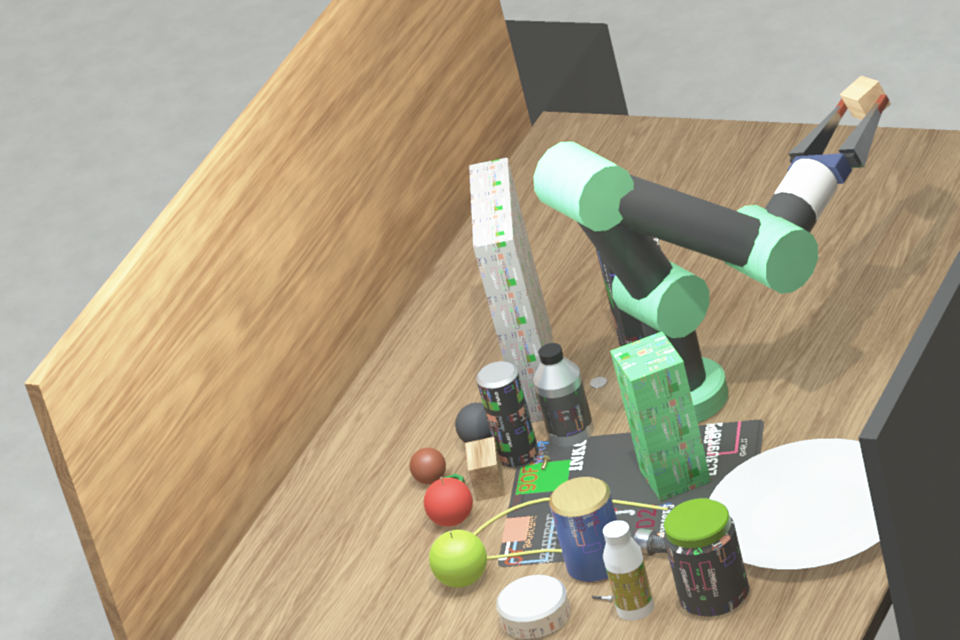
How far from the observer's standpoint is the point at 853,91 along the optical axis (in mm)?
4894

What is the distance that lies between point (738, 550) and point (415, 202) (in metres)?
0.976

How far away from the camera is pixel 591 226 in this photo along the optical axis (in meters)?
4.645

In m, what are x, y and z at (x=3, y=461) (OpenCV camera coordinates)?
(-0.795, 0.236, 6.465)

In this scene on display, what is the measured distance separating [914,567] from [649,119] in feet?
4.818

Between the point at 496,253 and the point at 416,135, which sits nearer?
the point at 496,253

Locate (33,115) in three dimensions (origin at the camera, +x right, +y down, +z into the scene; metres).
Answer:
(-0.854, -0.391, 7.413)

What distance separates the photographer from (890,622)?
561.7 cm

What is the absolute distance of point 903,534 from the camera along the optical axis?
13.475 ft

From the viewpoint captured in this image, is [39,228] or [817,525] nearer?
[817,525]

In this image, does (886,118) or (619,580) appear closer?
(619,580)

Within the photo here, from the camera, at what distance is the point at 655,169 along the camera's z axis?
5.376 m

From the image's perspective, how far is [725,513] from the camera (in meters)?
4.503

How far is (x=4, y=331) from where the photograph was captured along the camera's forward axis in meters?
6.799

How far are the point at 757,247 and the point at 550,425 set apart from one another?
374mm

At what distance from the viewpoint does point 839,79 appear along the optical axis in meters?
6.875

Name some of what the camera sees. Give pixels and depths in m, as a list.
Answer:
- block [485, 469]: 4.806 m
- box [509, 273]: 4.817 m

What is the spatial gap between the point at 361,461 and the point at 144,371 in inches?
15.01
